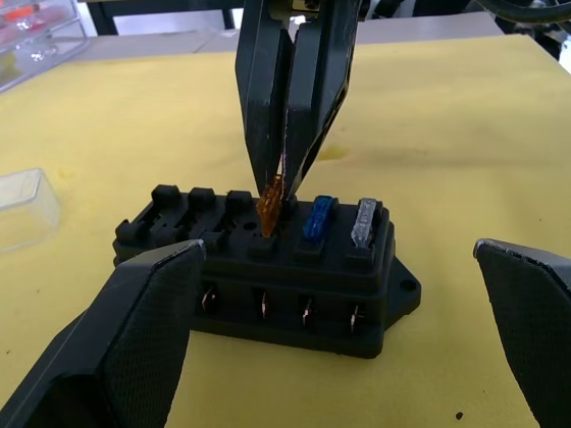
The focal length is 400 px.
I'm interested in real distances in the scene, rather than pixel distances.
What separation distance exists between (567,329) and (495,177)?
147 mm

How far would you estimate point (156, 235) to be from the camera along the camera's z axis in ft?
0.440

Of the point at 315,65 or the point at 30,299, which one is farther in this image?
the point at 30,299

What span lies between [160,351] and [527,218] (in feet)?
0.524

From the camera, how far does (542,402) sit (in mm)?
72

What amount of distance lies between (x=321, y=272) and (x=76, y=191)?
0.175 meters

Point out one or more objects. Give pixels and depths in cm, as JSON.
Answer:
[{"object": "orange fuse", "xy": [271, 206], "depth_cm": 12.6}]

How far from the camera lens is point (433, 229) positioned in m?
0.166

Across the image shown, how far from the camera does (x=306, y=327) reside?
0.124 meters

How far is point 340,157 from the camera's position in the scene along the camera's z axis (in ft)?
0.748

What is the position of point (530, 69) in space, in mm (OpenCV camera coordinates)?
(202, -119, 318)

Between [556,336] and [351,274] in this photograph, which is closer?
[556,336]

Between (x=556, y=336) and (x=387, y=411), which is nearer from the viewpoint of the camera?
(x=556, y=336)

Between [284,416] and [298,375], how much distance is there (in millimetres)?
14

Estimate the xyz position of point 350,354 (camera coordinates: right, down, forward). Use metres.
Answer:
(0.020, 0.044, 0.123)

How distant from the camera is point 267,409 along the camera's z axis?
0.113 meters

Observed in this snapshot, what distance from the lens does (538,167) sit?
0.653 ft

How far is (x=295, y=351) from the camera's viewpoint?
5.16 inches
